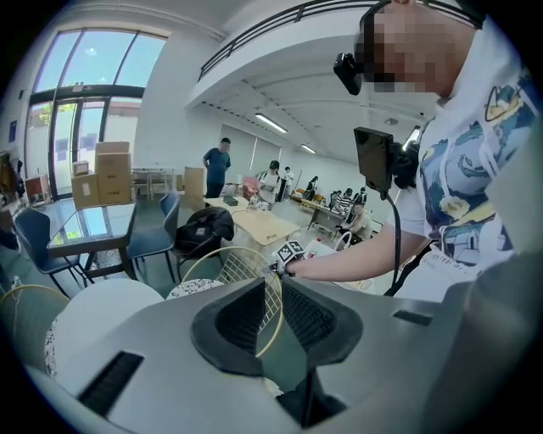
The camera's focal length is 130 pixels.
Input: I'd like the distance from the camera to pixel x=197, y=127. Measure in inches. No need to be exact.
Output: 121 inches
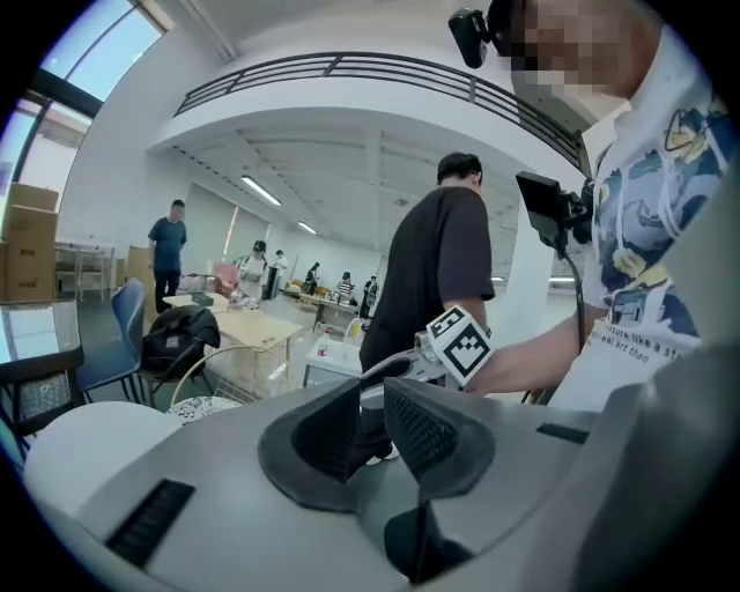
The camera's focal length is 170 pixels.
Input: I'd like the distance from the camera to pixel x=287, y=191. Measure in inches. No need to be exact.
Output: 133 inches
